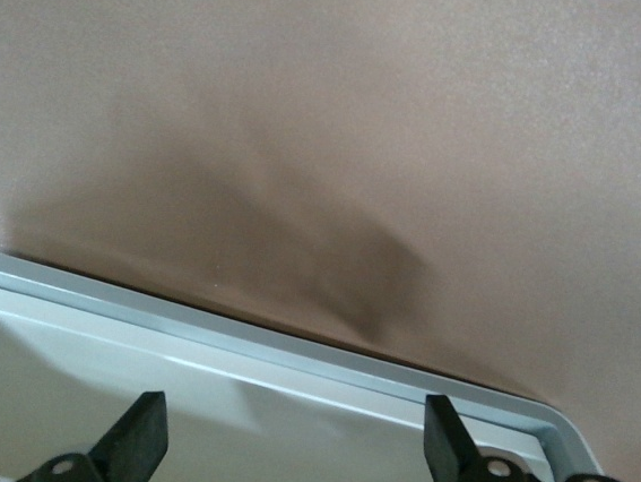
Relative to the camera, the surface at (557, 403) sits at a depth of 19.5cm.
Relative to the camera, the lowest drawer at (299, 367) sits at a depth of 18.1cm.
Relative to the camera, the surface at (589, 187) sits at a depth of 14.8cm.
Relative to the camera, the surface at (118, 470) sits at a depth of 11.4cm.
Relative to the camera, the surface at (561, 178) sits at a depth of 14.8cm.
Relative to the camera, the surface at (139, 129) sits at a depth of 15.8cm.
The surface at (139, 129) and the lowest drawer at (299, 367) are 11.1cm apart.
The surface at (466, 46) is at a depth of 13.4cm.
